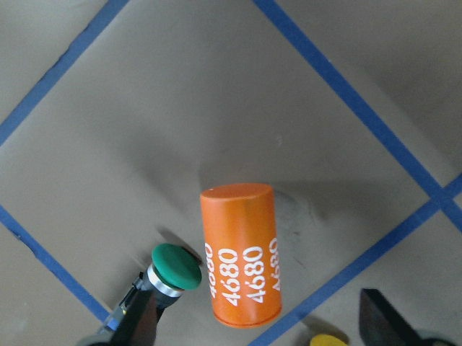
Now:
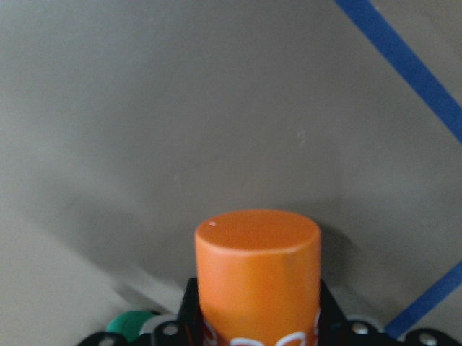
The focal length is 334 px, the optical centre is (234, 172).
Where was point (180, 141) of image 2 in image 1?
[200, 138]
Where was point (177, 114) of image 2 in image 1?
[199, 121]
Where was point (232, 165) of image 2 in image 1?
[233, 155]
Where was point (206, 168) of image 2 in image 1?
[216, 156]
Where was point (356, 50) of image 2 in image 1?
[316, 86]
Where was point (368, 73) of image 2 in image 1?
[323, 100]
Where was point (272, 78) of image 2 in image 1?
[261, 101]
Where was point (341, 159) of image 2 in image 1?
[305, 156]
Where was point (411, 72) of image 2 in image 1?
[352, 101]
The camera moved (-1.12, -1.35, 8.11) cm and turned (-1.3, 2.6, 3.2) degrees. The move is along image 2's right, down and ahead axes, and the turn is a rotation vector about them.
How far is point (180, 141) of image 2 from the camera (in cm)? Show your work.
Match in image 1: (200, 138)
Lens distortion: small
Without the rotation = (200, 138) rotated by (1.3, -2.6, -3.2) degrees = (182, 133)
Parallax in y = 133 - 141 = -8 px, too small to triangulate
Depth by eye ≈ 15.0 cm
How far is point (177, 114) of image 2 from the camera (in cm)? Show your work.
Match in image 1: (199, 121)
Lens distortion: small
Without the rotation = (199, 121) rotated by (1.3, -2.6, -3.2) degrees = (180, 115)
Parallax in x = 180 - 177 = 3 px, too small to triangulate
Depth by eye ≈ 14.7 cm
